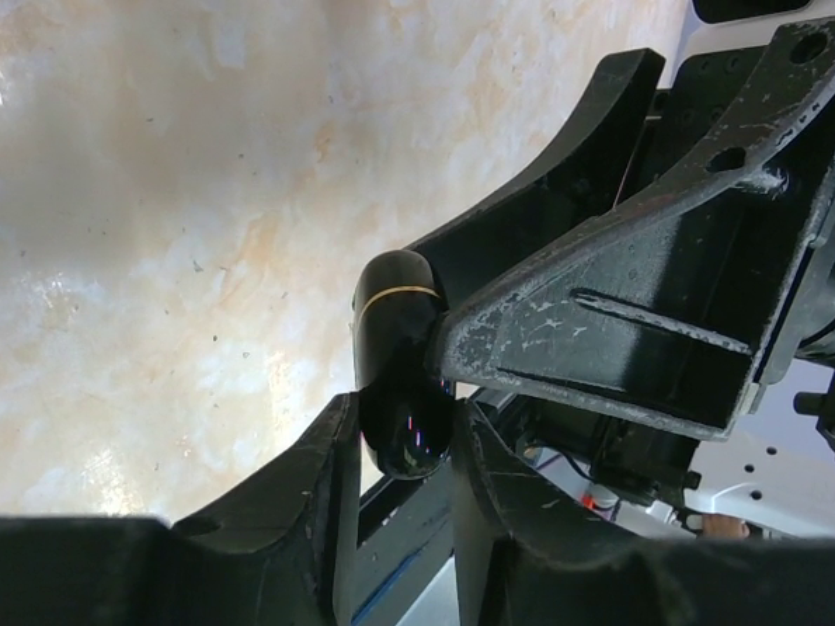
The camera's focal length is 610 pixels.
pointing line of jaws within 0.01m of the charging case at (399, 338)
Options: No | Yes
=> No
